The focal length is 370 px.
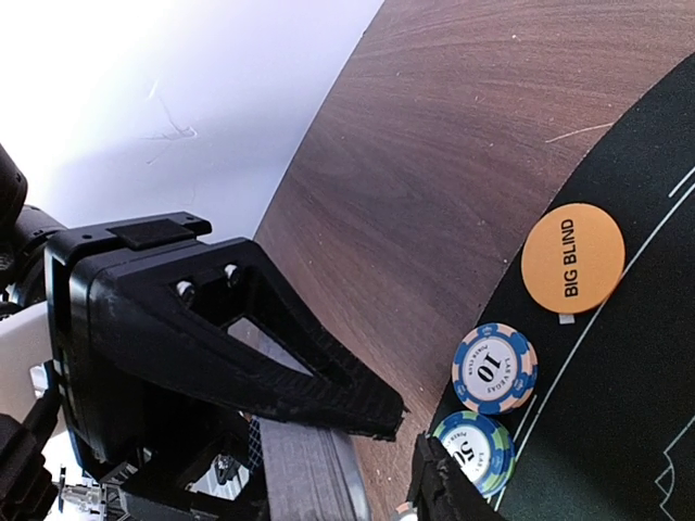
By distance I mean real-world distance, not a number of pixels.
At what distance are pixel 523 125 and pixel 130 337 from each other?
8.08 inches

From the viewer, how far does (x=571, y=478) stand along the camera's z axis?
107 mm

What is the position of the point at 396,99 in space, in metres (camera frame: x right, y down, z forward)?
(0.038, -0.138, 0.300)

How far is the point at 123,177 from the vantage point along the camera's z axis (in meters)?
0.45

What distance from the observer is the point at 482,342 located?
0.15 m

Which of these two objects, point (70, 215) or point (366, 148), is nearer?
point (366, 148)

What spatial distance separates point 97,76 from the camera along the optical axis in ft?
1.20

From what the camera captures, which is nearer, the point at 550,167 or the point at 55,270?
the point at 55,270

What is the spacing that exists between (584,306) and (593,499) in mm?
77

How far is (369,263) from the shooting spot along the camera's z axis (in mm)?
260

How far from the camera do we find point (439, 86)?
10.14 inches

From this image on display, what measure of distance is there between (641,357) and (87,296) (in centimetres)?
17.2

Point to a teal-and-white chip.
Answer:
(471, 446)

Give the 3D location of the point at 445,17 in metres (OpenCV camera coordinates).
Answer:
(0.084, -0.218, 0.279)

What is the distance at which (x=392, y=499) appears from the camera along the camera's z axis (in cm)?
17.2

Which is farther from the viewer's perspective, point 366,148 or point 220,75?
point 220,75

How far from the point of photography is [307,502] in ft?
0.21

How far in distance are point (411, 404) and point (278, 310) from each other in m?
0.12
